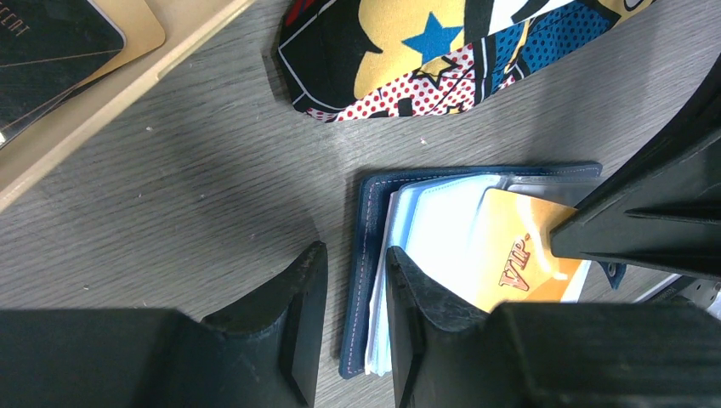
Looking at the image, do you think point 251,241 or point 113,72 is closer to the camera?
point 113,72

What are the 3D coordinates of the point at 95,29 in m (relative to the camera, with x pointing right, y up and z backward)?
(-0.063, 0.042, -0.086)

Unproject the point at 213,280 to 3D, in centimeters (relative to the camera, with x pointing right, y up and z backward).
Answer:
(-5.4, -2.8, -13.5)

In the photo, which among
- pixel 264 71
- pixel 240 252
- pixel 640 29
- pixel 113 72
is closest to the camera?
pixel 113 72

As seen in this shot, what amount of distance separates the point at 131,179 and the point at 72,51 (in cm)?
3.8

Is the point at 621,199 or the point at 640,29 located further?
the point at 640,29

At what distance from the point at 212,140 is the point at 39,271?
64 mm

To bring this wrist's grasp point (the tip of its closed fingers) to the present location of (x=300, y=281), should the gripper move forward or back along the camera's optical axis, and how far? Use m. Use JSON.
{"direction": "back", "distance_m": 0.050}

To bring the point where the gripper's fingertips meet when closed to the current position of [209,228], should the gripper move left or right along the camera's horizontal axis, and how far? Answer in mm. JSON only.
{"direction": "left", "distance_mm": 50}

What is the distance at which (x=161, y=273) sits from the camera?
0.13 m

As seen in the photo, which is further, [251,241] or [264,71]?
[251,241]

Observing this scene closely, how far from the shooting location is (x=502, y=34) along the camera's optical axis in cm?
11.9

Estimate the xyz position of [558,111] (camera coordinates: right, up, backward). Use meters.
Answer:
(0.098, 0.047, -0.180)

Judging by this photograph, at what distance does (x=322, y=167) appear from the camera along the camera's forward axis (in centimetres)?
13.6

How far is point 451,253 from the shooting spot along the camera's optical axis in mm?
177

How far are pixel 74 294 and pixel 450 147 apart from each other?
147mm

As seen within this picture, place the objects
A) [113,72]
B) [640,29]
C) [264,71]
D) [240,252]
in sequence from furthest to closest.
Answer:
1. [640,29]
2. [240,252]
3. [264,71]
4. [113,72]

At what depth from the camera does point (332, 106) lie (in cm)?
11.1

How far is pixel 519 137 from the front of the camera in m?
0.17

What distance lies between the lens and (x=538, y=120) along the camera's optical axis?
177mm

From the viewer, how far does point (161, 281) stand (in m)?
0.13

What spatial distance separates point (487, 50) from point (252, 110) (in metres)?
0.08

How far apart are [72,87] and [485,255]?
17.0 cm

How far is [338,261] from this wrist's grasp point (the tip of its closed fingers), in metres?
0.01

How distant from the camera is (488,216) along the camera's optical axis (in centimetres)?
17.5

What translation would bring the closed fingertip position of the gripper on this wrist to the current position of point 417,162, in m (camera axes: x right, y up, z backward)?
(0.027, 0.036, -0.006)

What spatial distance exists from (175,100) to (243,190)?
0.116 feet
